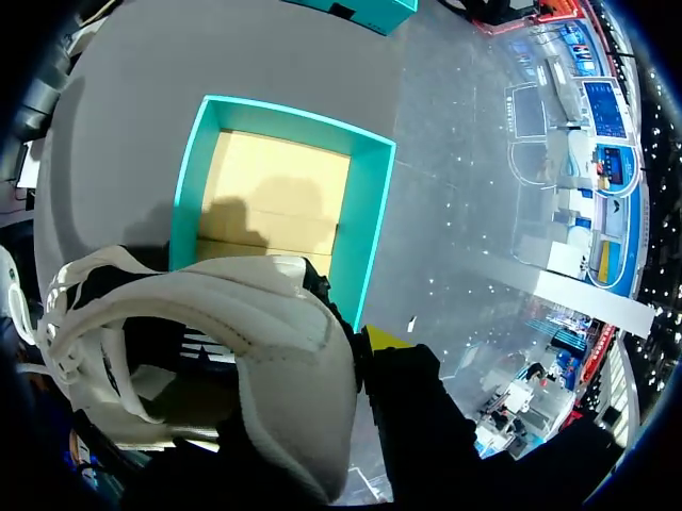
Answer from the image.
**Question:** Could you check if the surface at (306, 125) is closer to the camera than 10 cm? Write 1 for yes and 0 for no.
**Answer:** 0

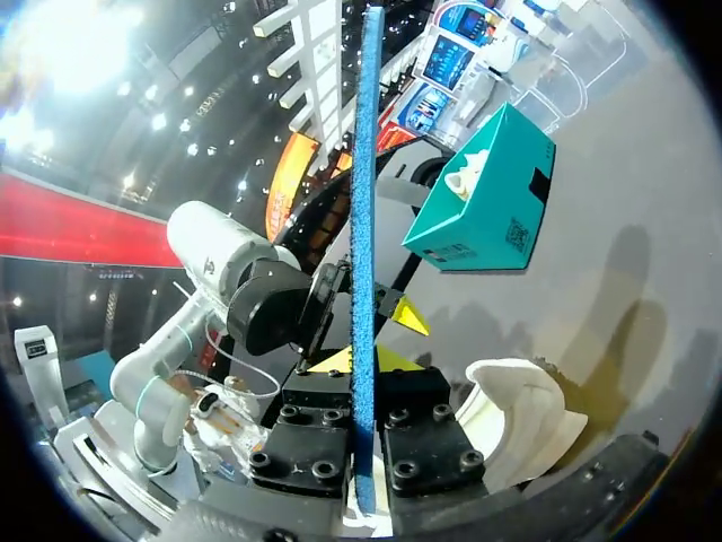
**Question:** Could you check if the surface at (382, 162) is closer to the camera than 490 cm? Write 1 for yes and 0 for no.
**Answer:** 1

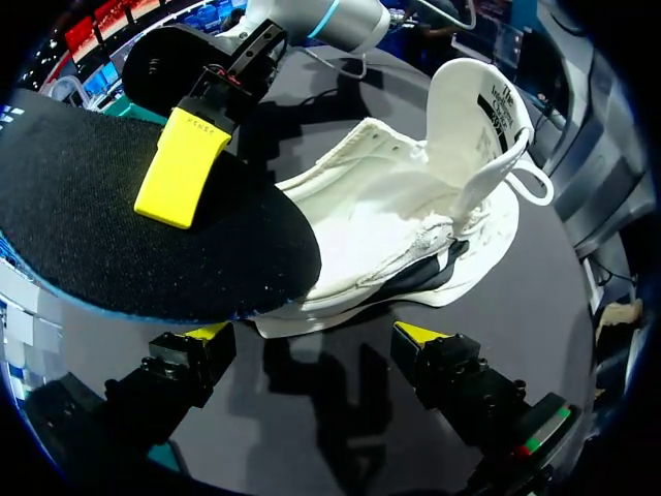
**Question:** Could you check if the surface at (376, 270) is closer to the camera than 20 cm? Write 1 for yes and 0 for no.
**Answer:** 1

